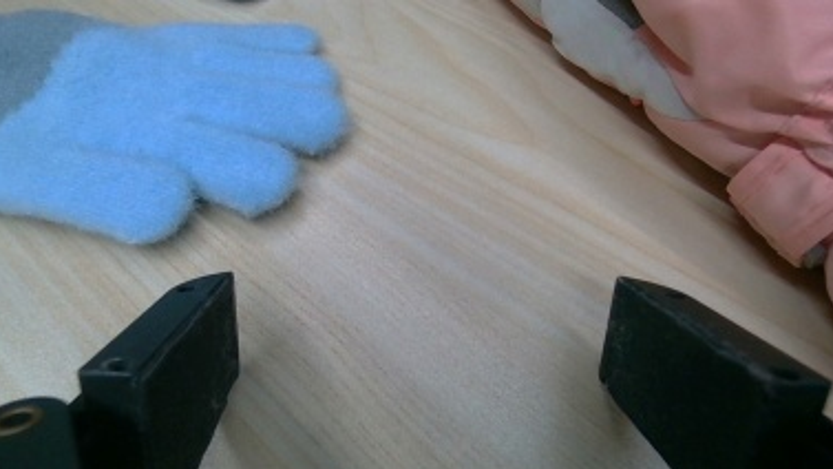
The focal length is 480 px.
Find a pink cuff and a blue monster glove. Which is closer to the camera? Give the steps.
Pink cuff: at (785, 193), depth ~ 9.9 cm
Blue monster glove: at (89, 120), depth ~ 12.4 cm
Comparison: 9.9 < 12.4
Answer: pink cuff
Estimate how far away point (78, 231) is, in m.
0.123
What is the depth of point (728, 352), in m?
0.063
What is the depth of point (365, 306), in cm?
11.2
